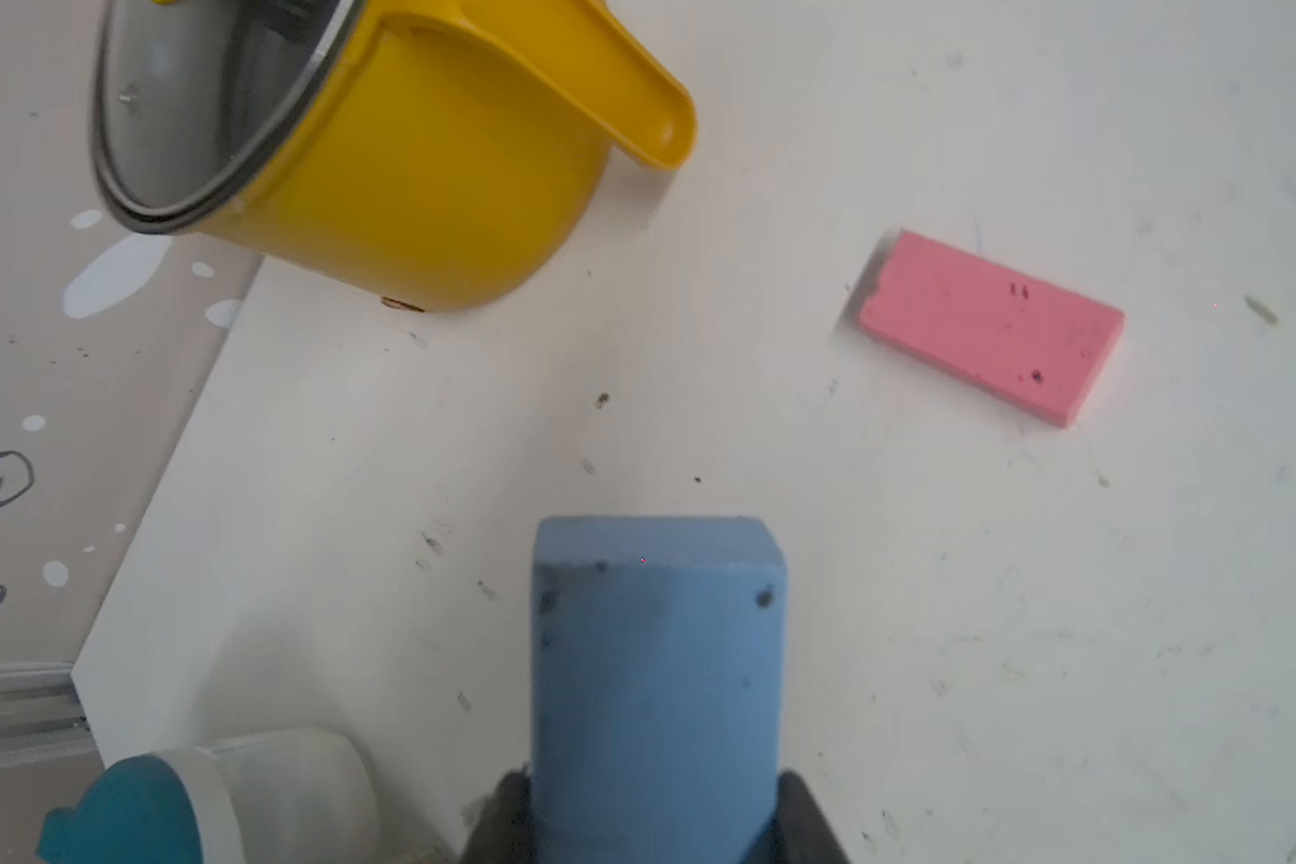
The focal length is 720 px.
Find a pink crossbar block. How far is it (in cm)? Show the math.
Pixel: (999, 328)
Endpoints: (963, 378), (1014, 271)
Size in the image = √((1014 − 963)² + (378 − 271)²) = 119 px
Actual size ≈ 2.9 cm
Distance from the camera = focal length × actual size ÷ size in the image = 720 × 2.9 ÷ 119 = 17.5 cm
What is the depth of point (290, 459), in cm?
36.4
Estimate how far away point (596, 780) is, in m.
0.080
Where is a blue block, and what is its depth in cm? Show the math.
Pixel: (658, 595)
Endpoints: (532, 782), (775, 782)
Size in the image = 775 − 532 = 243 px
Actual size ≈ 2.7 cm
Distance from the camera = focal length × actual size ÷ size in the image = 720 × 2.7 ÷ 243 = 8.0 cm
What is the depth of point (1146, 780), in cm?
16.7
